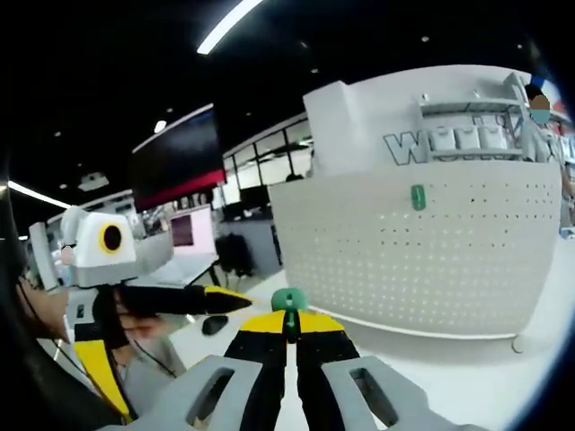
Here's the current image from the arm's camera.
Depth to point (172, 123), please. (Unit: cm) 64 centimetres
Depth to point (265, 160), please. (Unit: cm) 451 centimetres
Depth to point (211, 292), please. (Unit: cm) 16 centimetres
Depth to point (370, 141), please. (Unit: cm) 246 centimetres
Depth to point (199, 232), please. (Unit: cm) 83 centimetres
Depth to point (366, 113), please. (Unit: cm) 234 centimetres
